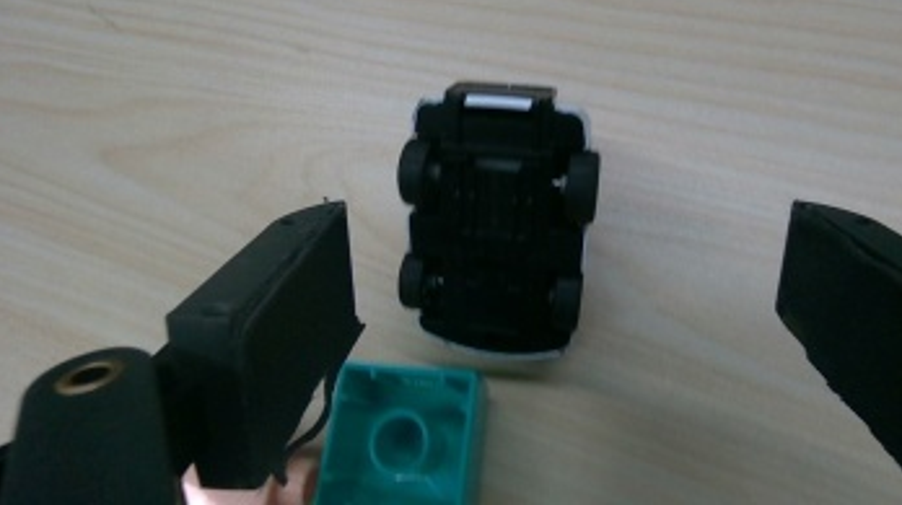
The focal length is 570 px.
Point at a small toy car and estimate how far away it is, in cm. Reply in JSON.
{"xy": [496, 226], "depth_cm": 12.7}
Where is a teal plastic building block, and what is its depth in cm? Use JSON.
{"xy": [403, 438], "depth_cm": 12.6}
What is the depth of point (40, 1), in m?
0.23
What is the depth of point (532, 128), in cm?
11.9
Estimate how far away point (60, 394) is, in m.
0.06
